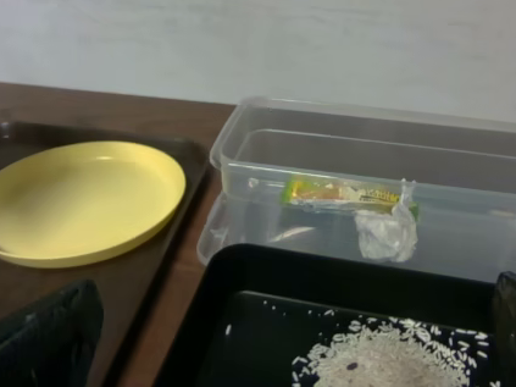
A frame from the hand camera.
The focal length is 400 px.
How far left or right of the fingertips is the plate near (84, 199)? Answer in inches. Left 7.8 in.
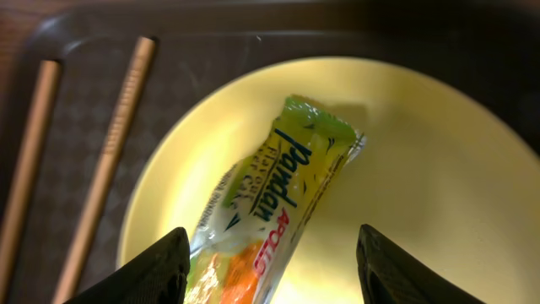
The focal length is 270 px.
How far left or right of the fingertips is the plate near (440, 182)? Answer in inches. Right 3.0 in.
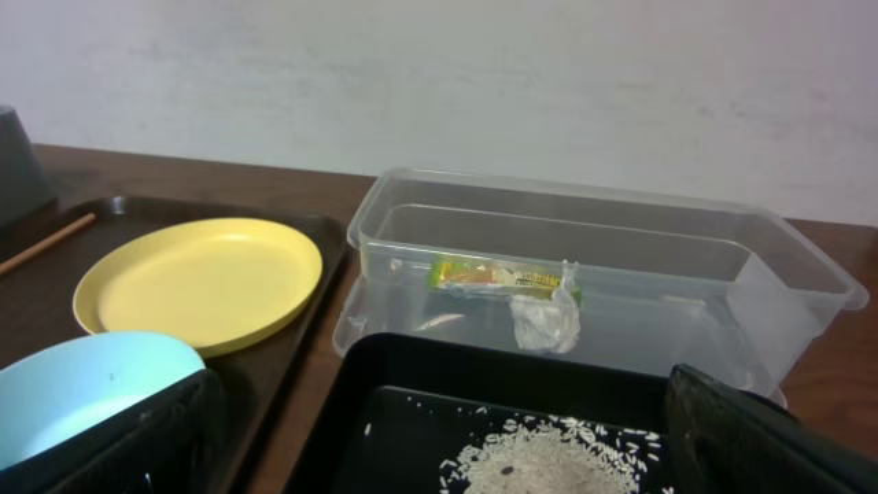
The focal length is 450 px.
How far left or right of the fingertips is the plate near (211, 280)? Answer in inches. Left 7.7 in.
